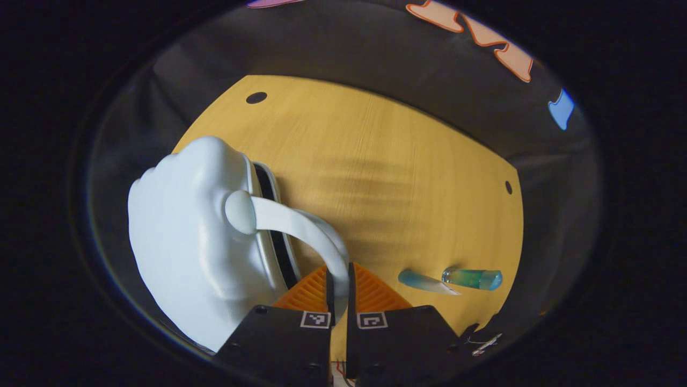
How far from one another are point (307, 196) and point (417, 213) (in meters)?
0.210

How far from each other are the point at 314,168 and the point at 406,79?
1.098ft

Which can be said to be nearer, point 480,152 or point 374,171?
point 374,171

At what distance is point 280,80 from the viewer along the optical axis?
357 millimetres

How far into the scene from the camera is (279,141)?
0.306 m

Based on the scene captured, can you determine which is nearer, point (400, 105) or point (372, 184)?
point (372, 184)

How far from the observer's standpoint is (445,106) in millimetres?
344

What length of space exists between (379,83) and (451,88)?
0.187 m

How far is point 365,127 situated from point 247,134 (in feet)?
0.838

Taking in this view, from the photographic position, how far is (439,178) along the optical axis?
0.346 metres

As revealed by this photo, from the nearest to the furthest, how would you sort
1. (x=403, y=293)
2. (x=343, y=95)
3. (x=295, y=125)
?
1. (x=403, y=293)
2. (x=295, y=125)
3. (x=343, y=95)

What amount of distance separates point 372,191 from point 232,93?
1.599 feet

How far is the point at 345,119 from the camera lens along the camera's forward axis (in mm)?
347

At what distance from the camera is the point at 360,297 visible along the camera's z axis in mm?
93

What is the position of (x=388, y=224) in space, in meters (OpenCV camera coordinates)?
(0.082, 0.055, 0.297)

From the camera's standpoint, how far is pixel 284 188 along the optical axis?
0.283 m

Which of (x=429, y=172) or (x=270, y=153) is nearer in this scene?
(x=270, y=153)

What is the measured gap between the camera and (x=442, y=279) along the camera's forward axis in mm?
273

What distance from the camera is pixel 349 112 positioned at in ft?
1.163

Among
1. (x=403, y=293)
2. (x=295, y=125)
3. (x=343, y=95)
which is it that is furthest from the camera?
(x=343, y=95)

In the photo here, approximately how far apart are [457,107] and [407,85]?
0.154 m

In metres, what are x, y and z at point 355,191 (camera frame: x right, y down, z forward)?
(0.022, -0.012, 0.303)

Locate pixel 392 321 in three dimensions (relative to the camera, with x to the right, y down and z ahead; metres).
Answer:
(0.025, 0.070, 0.061)
